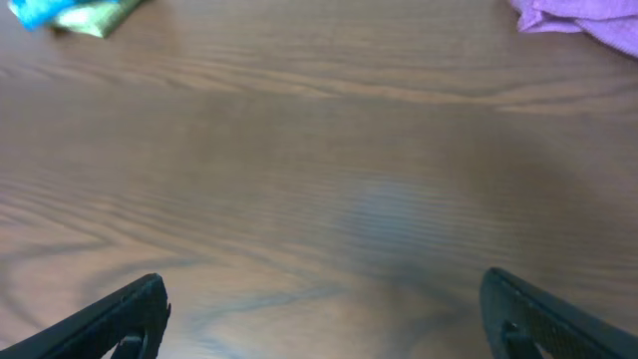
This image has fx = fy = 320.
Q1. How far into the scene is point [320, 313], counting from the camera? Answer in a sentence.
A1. From where the picture was taken, point [320, 313] is about 220 mm away.

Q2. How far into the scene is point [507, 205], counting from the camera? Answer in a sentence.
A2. From where the picture was taken, point [507, 205] is about 241 mm away.

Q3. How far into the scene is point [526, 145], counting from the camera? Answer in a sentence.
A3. From where the picture was taken, point [526, 145] is about 265 mm away.

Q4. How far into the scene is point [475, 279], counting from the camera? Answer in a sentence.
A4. From where the picture was taken, point [475, 279] is about 218 mm away.

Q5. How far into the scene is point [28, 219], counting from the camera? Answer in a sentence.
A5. From where the picture was taken, point [28, 219] is about 293 mm away.

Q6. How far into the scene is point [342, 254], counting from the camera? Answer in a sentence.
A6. From where the picture was taken, point [342, 254] is about 239 mm away.

